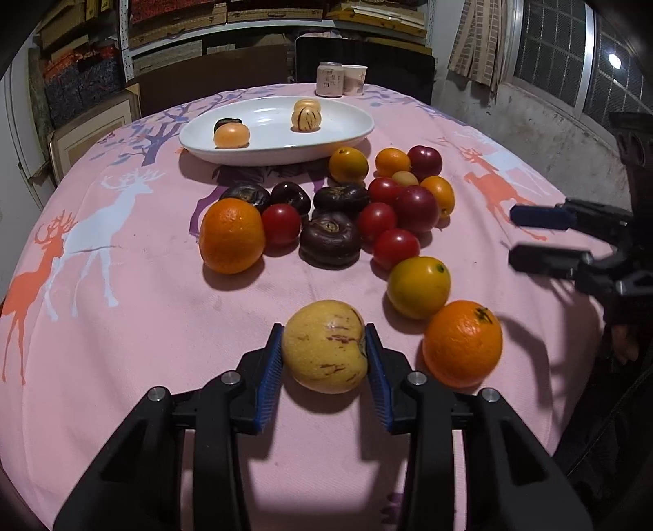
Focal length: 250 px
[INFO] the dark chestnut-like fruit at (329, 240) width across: 40 millimeters.
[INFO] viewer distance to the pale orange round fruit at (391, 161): 229 millimeters.
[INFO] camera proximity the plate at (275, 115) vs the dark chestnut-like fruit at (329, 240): The dark chestnut-like fruit.
